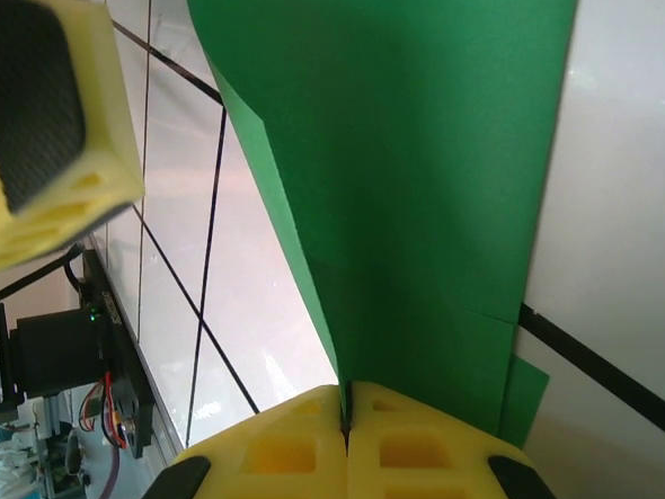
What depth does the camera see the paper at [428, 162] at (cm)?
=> Close to 8.6 cm.
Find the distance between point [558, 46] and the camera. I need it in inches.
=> Around 2.6 in.
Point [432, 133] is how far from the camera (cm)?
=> Its depth is about 8.5 cm.
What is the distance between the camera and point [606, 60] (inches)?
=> Approximately 2.5 in.
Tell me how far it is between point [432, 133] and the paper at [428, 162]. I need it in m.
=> 0.006 m
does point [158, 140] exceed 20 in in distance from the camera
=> No
